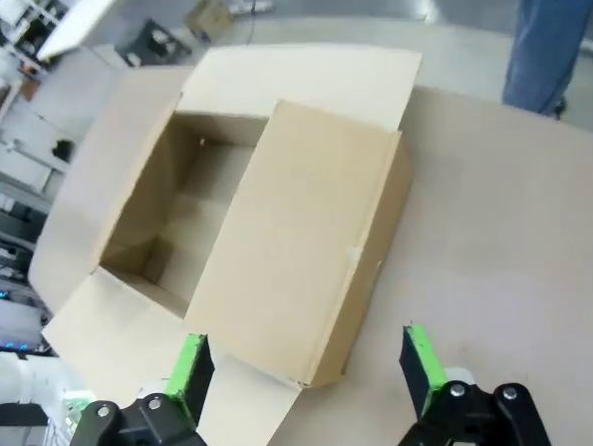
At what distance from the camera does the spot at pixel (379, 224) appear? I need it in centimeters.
31.5 cm

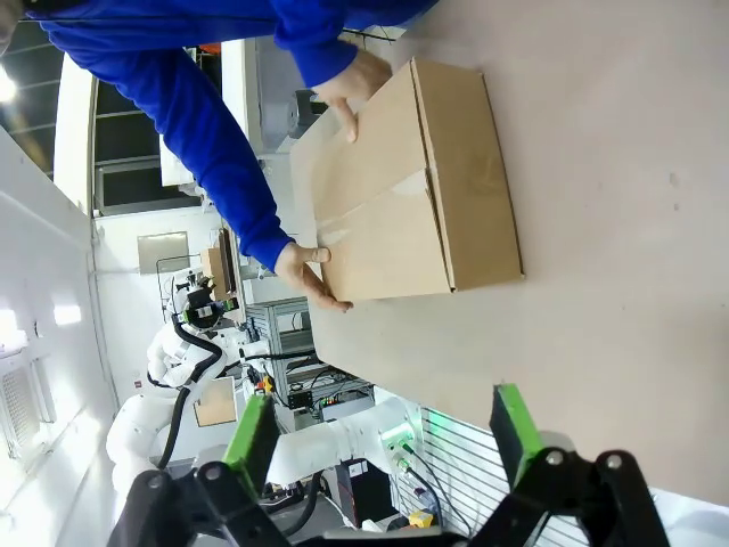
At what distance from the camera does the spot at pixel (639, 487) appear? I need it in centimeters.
7.9 cm

